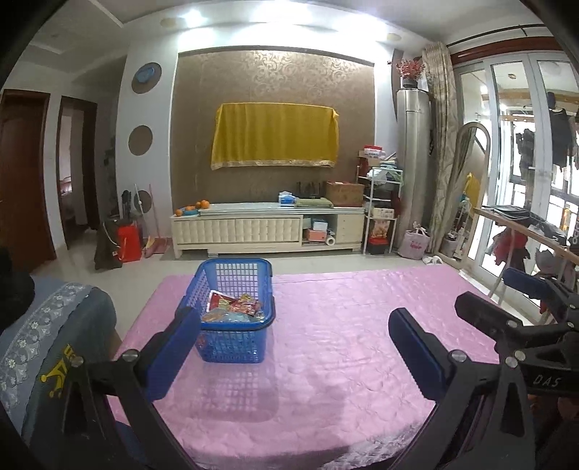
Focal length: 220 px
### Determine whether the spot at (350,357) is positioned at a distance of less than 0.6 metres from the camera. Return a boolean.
True

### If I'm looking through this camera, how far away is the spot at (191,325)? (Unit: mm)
Estimated at 100 millimetres.

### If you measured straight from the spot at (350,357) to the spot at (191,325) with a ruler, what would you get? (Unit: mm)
That's roughly 400 millimetres.

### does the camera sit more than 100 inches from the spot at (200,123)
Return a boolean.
False

